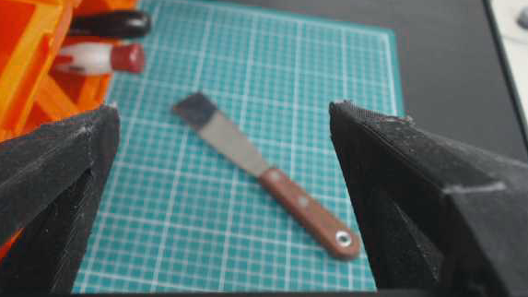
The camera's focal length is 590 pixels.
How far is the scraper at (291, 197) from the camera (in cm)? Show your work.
Actual span ≈ 21.2 cm
Endpoints: (184, 99), (356, 257)
Apparent span = √((356 − 184)² + (257 − 99)²) = 234 px
Depth = focal length × actual span / apparent span = 590 × 21.2 / 234 = 53.5 cm
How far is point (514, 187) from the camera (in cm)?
8.6
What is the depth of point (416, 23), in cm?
69.7
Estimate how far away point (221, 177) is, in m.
0.508
